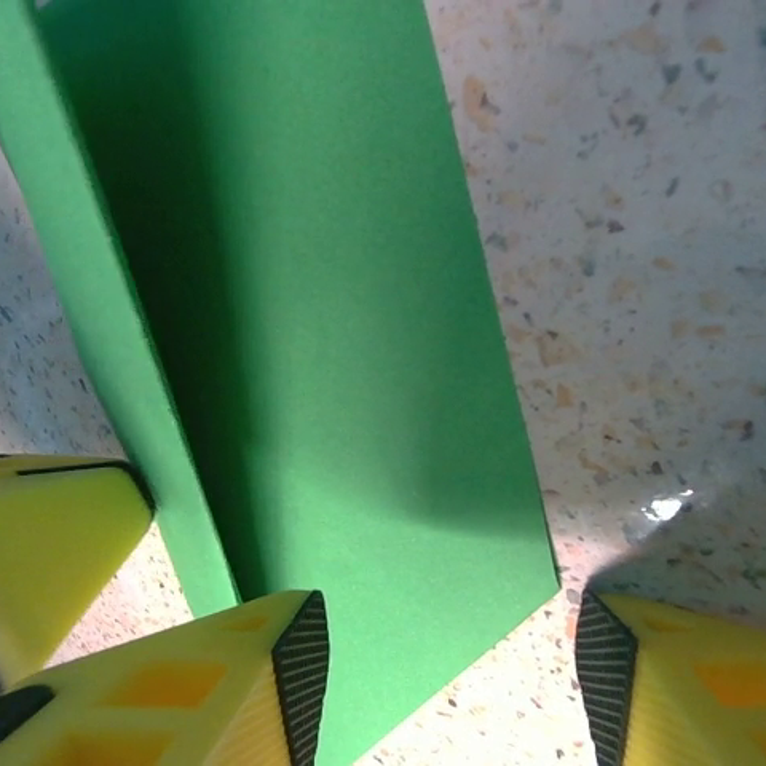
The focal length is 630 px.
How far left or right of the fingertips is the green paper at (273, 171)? 1.0 inches to the left.
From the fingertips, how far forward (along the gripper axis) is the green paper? 1.0 inches.
